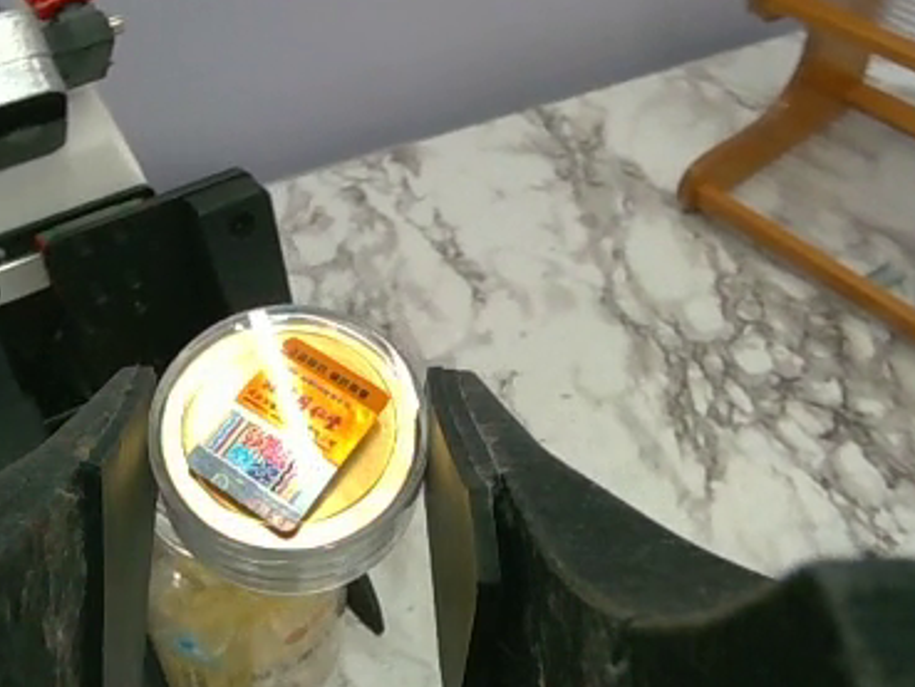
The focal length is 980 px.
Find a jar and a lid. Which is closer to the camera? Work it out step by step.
Jar: at (224, 668), depth ≈ 21.4 cm
Lid: at (355, 522), depth ≈ 12.8 cm
Depths: 12.8 < 21.4
Answer: lid
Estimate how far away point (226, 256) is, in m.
0.26
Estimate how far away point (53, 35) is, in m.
0.23
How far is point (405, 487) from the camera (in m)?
0.13
